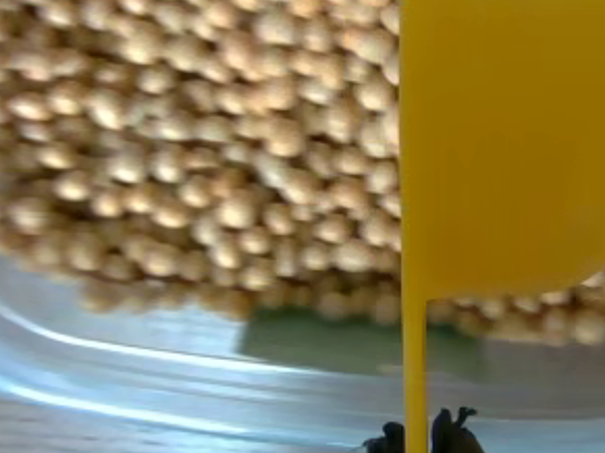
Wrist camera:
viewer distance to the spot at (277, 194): 132 millimeters
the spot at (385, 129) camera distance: 124 millimeters
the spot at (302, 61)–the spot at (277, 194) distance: 25 millimeters
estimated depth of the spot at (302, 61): 123 millimeters
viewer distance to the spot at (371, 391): 123 millimeters
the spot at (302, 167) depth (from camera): 129 millimeters
